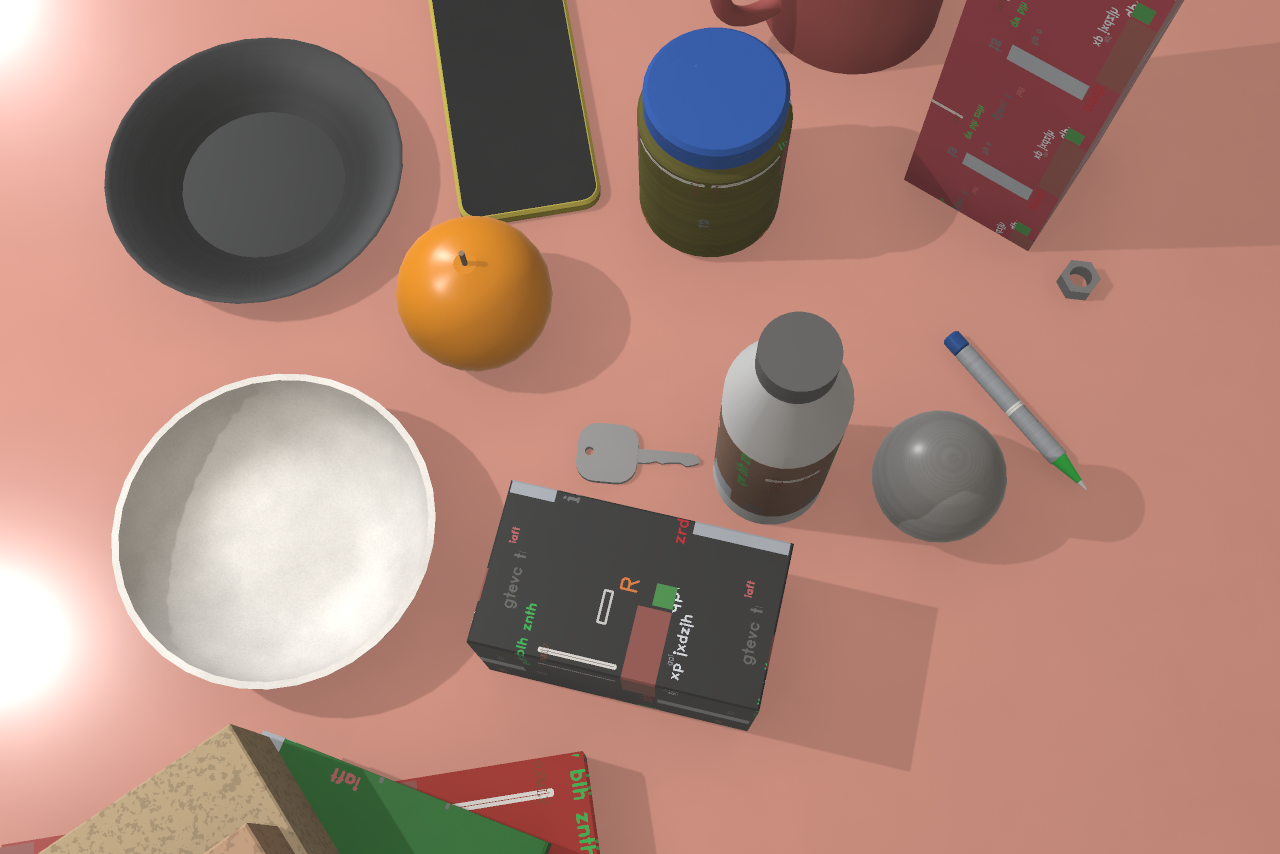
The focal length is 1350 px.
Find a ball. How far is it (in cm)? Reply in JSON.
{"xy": [939, 476], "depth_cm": 55.4}
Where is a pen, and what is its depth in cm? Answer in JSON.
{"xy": [1011, 405], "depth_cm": 61.2}
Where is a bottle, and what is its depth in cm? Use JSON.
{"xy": [782, 419], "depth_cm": 49.1}
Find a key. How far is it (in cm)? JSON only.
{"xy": [619, 454], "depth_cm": 61.3}
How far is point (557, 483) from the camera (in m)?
0.613
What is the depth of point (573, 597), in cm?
52.0
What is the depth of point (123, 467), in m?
0.618
